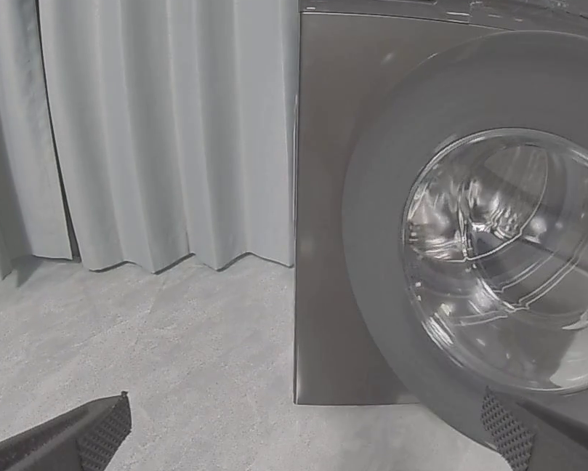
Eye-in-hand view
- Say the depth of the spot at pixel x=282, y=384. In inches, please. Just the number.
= 31.6
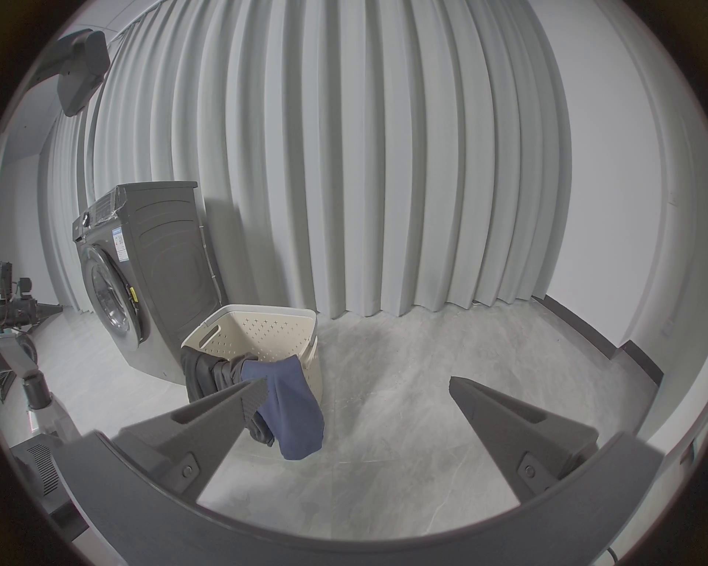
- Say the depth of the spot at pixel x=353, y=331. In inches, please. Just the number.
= 40.6
